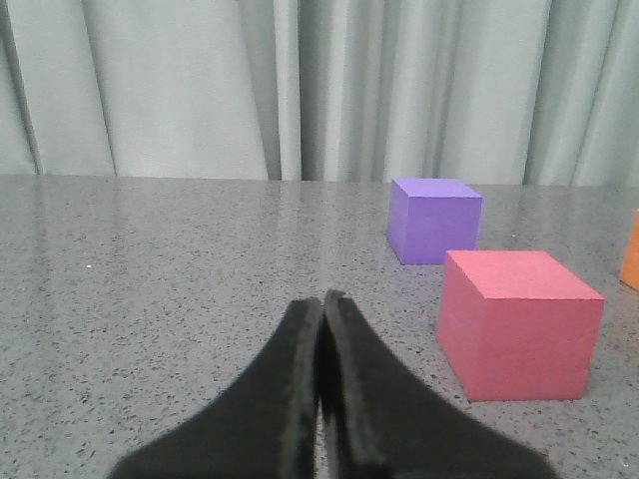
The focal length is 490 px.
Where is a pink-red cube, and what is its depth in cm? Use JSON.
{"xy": [517, 326], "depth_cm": 23.8}
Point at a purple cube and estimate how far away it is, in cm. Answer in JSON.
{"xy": [433, 212], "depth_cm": 39.5}
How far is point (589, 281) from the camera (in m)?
0.391
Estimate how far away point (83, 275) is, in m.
0.371
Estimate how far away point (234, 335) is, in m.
0.299
